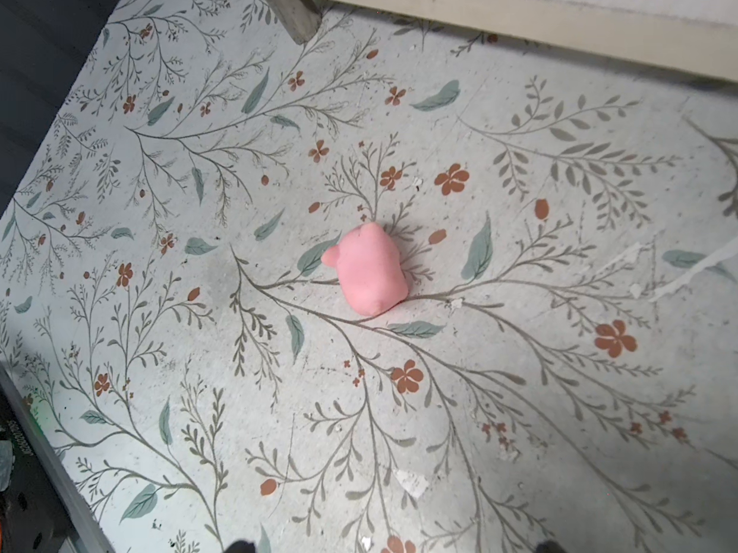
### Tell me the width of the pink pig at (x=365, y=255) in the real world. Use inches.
1.2

